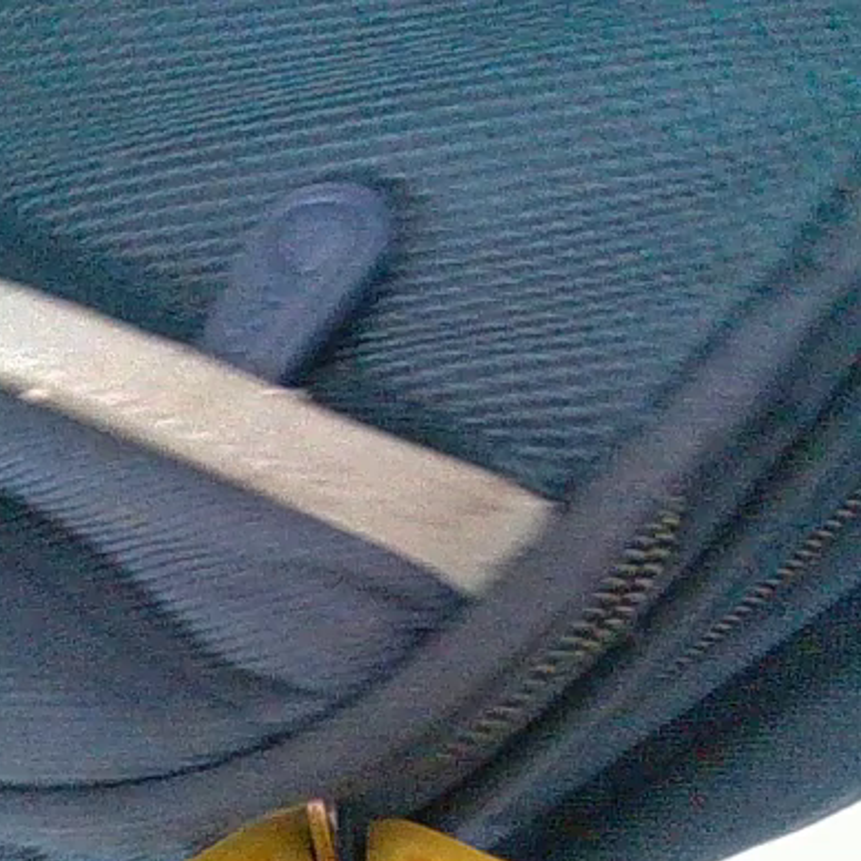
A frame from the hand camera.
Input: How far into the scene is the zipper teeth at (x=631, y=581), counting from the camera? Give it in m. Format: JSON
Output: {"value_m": 0.077}
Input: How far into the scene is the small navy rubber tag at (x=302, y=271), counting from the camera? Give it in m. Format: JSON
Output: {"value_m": 0.076}
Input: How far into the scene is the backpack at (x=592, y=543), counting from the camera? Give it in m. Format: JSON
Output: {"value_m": 0.072}
